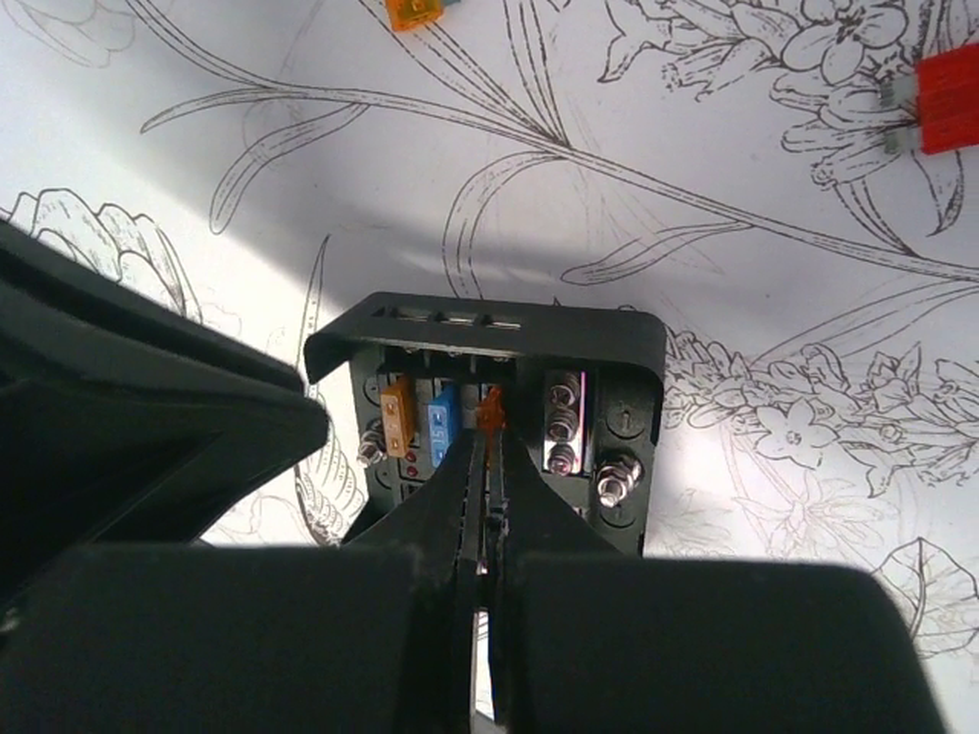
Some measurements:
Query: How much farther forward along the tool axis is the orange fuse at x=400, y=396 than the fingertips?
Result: 11 mm
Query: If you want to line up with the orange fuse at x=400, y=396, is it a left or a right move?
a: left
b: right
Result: a
